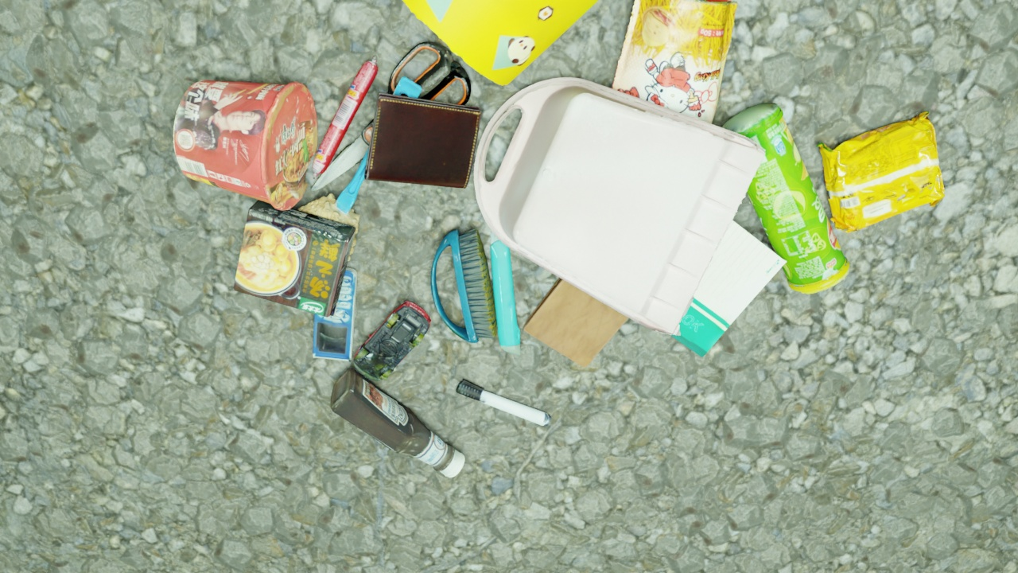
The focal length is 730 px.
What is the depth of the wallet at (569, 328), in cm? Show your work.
Edge pixels: (540, 303), (606, 344)
Physical span ≈ 9.7 cm
Apparent span = √((606 - 540)² + (344 - 303)²) = 78 px
Distance = focal length × physical span / apparent span = 730 × 9.7 / 78 = 90.8 cm
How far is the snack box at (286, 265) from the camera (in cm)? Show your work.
Edge pixels: (241, 245), (344, 272)
Physical span ≈ 12.2 cm
Apparent span = √((344 - 241)² + (272 - 245)²) = 106 px
Distance = focal length × physical span / apparent span = 730 × 12.2 / 106 = 84.0 cm
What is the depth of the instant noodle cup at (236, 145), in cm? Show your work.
Edge pixels: (173, 145), (317, 145)
Physical span ≈ 15.5 cm
Apparent span = 317 - 173 = 144 px
Distance = focal length × physical span / apparent span = 730 × 15.5 / 144 = 78.6 cm
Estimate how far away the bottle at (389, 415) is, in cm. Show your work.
Edge pixels: (334, 382), (457, 474)
Physical span ≈ 19.6 cm
Apparent span = √((457 - 334)² + (474 - 382)²) = 154 px
Distance = focal length × physical span / apparent span = 730 × 19.6 / 154 = 92.9 cm
